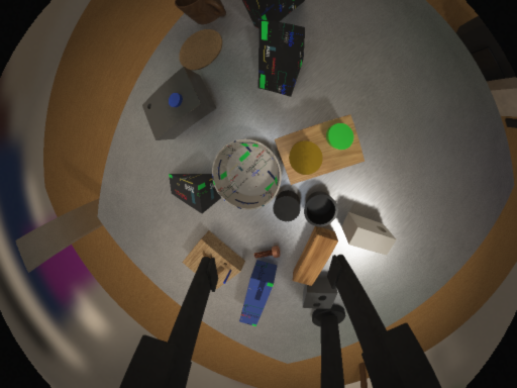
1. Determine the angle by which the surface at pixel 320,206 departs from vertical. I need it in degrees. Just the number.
90
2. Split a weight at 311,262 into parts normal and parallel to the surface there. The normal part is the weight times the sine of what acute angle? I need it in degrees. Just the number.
90
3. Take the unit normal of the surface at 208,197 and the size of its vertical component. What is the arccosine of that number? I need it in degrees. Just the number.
90
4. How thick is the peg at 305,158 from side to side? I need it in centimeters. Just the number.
3
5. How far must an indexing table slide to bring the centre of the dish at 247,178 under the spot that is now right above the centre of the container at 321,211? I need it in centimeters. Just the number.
13
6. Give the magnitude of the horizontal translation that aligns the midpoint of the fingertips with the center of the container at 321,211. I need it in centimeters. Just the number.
6
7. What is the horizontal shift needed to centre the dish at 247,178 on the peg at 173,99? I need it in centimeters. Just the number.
16
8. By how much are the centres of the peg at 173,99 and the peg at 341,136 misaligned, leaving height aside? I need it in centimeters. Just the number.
24
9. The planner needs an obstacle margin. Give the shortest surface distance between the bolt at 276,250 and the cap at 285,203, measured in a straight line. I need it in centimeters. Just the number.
7
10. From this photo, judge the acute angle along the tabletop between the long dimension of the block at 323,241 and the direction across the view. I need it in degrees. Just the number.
75
